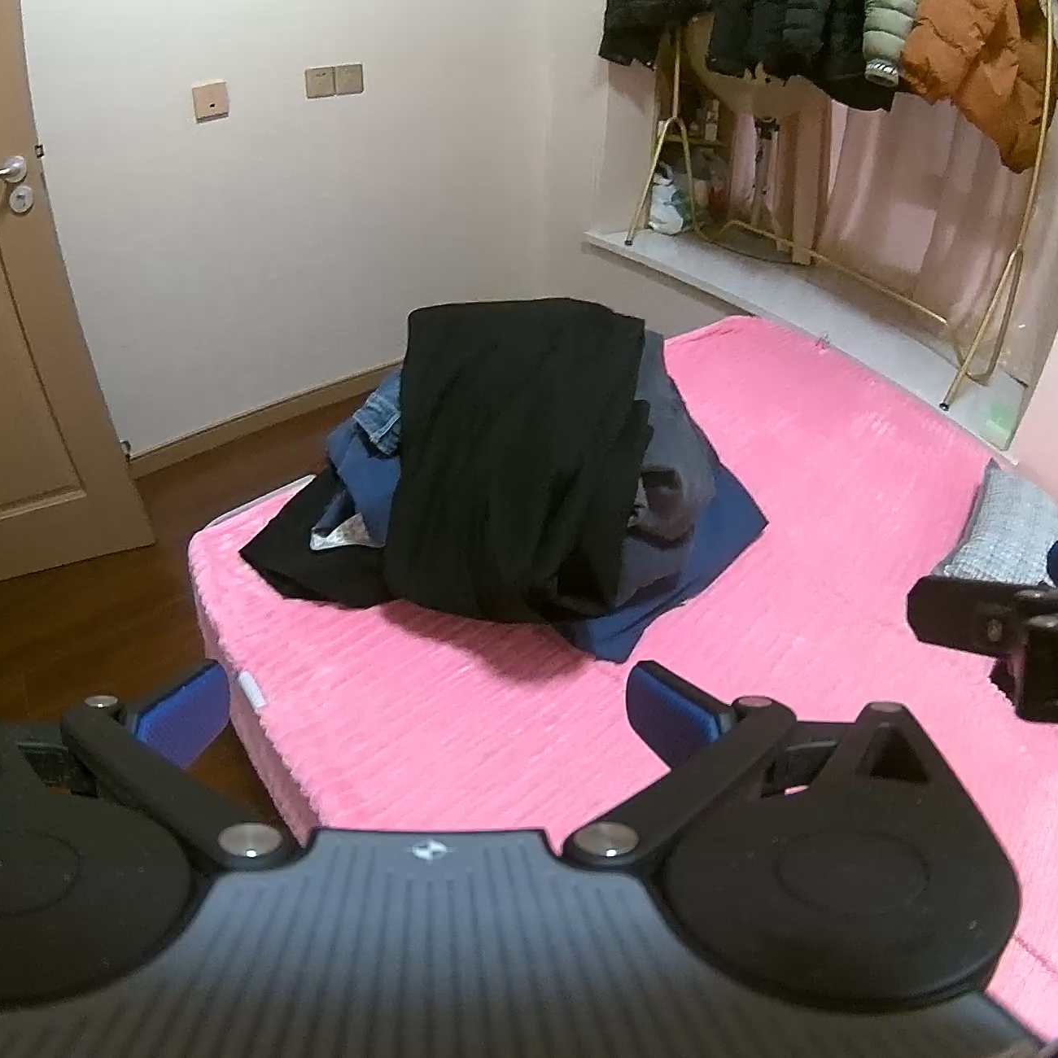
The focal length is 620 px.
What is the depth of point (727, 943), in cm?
4.5
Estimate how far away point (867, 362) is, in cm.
120.1
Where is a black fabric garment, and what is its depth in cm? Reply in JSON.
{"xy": [527, 431], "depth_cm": 56.0}
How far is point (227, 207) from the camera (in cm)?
124.8
